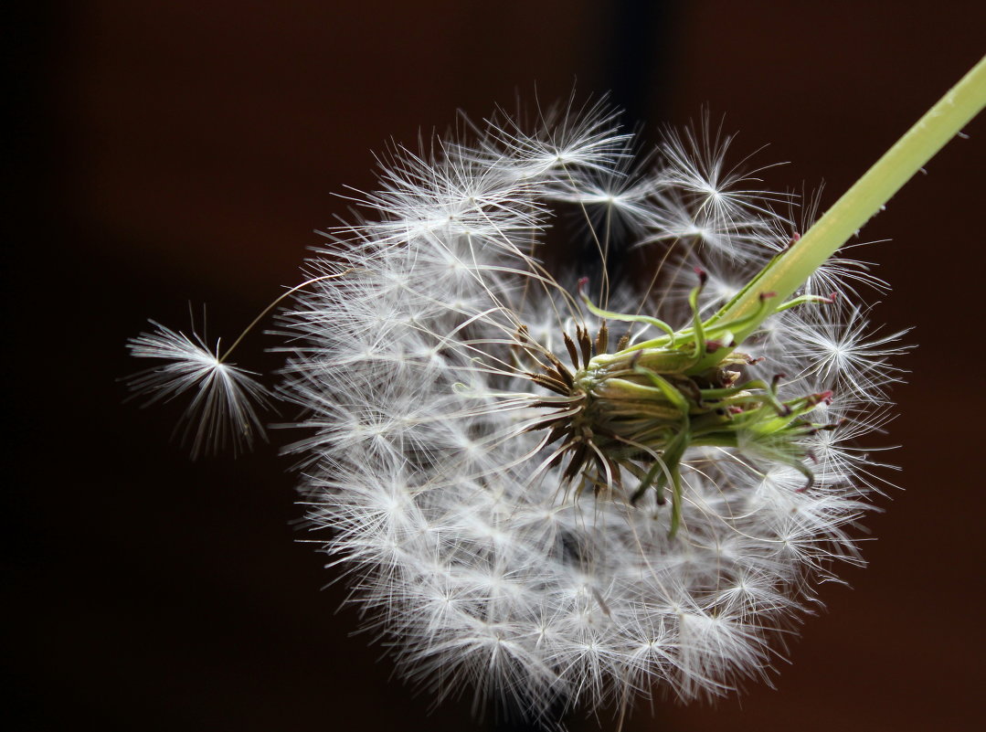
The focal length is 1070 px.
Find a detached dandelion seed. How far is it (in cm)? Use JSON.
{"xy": [207, 386], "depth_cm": 7.2}
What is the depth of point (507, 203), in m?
0.07
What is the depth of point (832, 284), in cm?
7.4
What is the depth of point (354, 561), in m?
0.07
